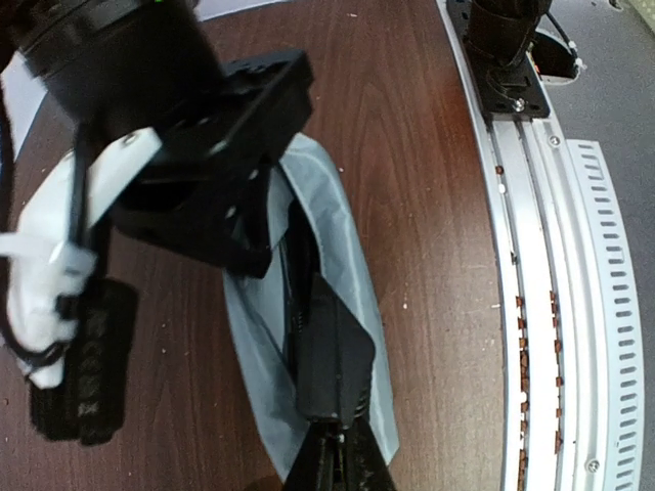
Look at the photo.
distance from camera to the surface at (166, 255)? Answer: 0.292 metres
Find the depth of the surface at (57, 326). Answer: 0.061 metres
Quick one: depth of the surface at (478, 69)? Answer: 0.285 metres
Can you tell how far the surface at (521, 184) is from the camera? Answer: 0.257 metres
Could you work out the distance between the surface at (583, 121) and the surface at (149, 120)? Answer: 0.359 metres
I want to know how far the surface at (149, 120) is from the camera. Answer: 0.086 metres
